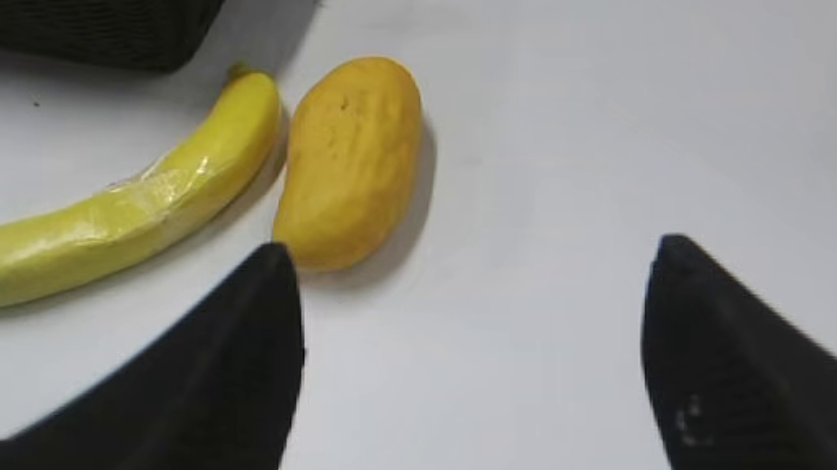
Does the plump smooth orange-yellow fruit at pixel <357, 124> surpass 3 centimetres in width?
yes
